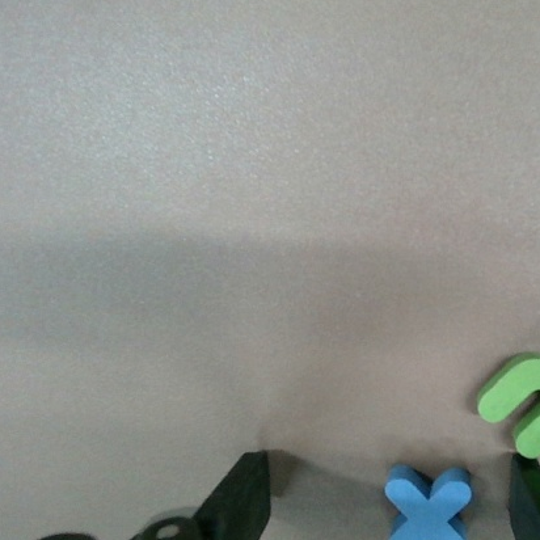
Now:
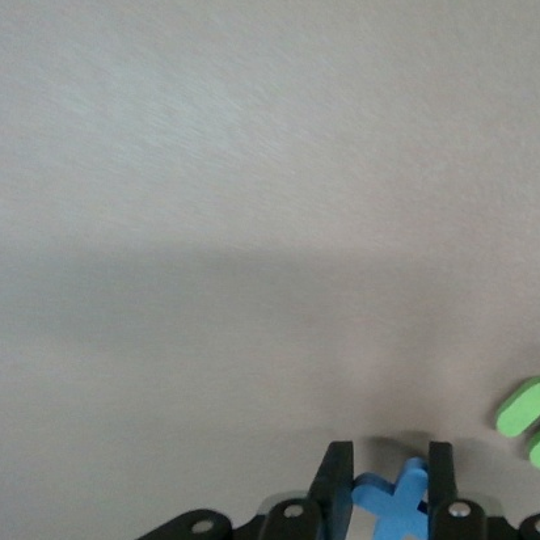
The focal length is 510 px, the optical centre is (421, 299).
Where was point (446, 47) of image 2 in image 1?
out of view
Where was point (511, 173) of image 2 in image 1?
[492, 120]
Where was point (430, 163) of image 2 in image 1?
[399, 109]
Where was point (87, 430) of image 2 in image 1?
[12, 424]
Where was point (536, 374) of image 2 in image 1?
[522, 350]
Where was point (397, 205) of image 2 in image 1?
[362, 158]
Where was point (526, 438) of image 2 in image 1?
[511, 423]
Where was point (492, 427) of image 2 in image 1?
[473, 412]
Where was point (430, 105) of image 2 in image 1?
[398, 42]
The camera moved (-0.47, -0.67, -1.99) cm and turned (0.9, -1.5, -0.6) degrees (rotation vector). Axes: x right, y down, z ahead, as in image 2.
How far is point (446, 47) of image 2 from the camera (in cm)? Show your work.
Same point in image 1: out of view, so can't triangulate
Depth ≈ 15.1 cm
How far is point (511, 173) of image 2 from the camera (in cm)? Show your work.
Same point in image 1: (492, 120)
Lens distortion: small
Corrected for the turn = (492, 120) rotated by (-0.9, 1.5, 0.6) degrees = (507, 129)
Parallax in y = 129 − 173 = -44 px
Pixels from centre = 129 − 299 = -170 px
Depth = (focal length × move down − pixels from centre × move ahead) ÷ parallax = (510 × (-0.67) − (-170) × (-1.99)) ÷ (-44) = (-341.7 − 338.3) ÷ (-44) = -680 ÷ (-44) = 15.5 cm
